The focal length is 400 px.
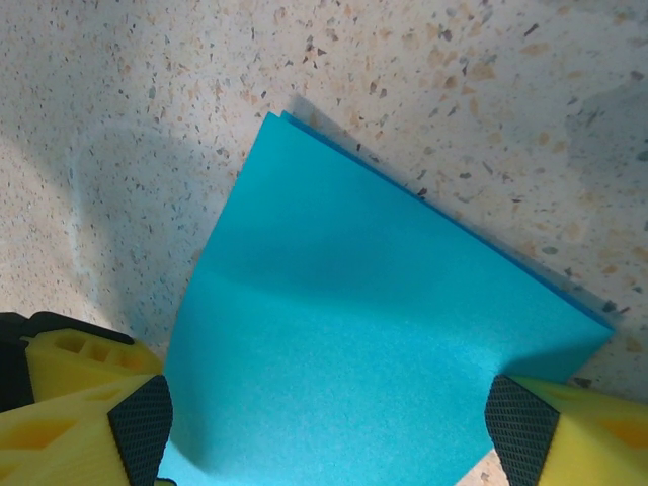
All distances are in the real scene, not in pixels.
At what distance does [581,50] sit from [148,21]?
13.8 cm

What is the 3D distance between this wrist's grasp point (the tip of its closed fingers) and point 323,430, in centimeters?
3.5

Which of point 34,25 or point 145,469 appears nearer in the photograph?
point 145,469

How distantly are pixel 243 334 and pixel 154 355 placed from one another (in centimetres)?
6.7

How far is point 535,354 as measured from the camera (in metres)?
0.084

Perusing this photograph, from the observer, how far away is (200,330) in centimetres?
13.1

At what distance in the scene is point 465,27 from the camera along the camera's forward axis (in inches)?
3.21

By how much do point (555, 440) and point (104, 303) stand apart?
20.9 centimetres

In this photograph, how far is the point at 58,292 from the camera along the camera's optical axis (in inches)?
9.55

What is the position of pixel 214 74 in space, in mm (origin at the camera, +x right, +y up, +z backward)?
(-36, 56, -127)

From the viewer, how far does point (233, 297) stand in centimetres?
12.3

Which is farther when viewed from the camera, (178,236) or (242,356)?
(178,236)

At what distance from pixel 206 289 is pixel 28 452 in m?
0.071

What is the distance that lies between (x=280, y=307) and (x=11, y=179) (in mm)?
242

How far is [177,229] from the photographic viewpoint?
0.510 feet

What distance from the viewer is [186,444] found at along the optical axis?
0.150m

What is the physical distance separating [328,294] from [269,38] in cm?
7.3

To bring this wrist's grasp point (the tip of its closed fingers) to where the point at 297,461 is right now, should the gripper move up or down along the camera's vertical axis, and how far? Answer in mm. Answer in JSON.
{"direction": "down", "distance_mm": 35}

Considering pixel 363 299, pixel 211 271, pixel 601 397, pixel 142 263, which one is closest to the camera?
pixel 601 397

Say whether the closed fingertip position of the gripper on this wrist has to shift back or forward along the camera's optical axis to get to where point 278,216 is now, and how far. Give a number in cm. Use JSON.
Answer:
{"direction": "forward", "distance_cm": 2.0}

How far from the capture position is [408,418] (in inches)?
4.10

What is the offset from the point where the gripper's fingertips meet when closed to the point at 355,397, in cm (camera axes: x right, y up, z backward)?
(0.7, -0.8, -1.9)

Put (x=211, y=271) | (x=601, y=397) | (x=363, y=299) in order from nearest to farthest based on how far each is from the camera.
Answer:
(x=601, y=397) → (x=363, y=299) → (x=211, y=271)

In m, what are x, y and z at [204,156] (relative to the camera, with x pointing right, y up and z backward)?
(-0.042, 0.031, -0.137)

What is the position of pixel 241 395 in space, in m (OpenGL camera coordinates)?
(-0.028, -0.049, -0.131)

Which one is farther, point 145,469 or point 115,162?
point 115,162

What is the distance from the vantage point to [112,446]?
70mm
